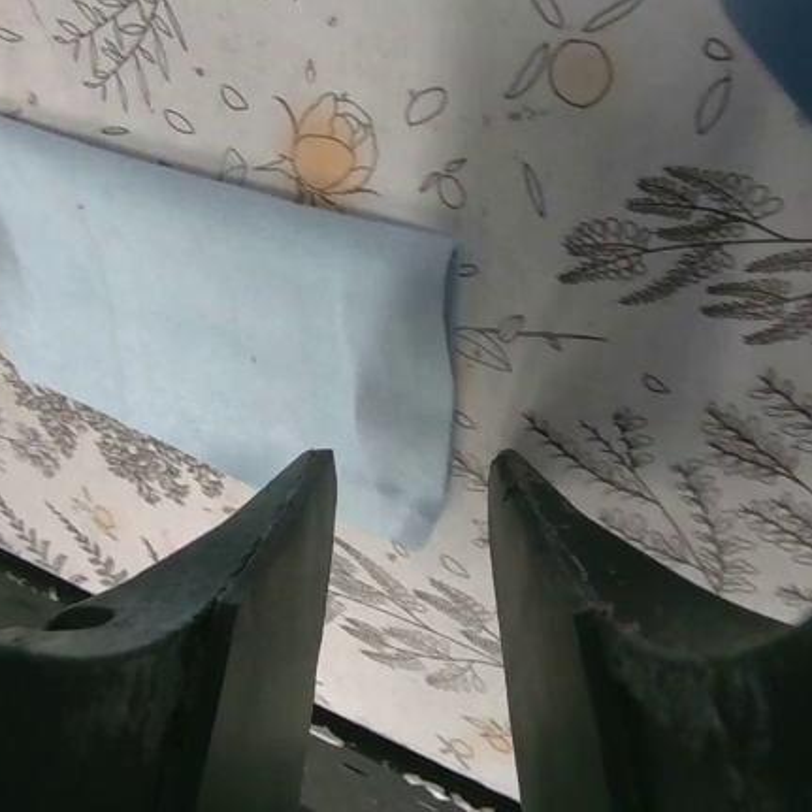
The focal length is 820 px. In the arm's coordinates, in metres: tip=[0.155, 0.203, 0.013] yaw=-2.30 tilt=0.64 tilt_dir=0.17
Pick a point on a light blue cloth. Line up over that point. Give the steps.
Light blue cloth: at (221, 311)
Spot straight below the gripper: (438, 441)
Gap right in the picture ≈ -0.052 m
Gap up in the picture ≈ 0.016 m
Picture right, in the arm's axes = (cos(yaw), sin(yaw)) = (cos(-2.30), sin(-2.30)) = (-0.666, -0.746)
Picture up, in the arm's axes = (-sin(yaw), cos(yaw)) = (0.746, -0.666)
Move = gap right · picture right + gap up · picture up = -0.052 · (-0.666, -0.746) + 0.016 · (0.746, -0.666) = (0.047, 0.028) m
Goal = tip + move = (0.155, 0.203) + (0.047, 0.028) = (0.202, 0.231) m
Distance to move = √(0.047² + 0.028²) = 0.055 m
Lined up before moving (within 0.02 m)? 0.055 ≥ 0.02, so no
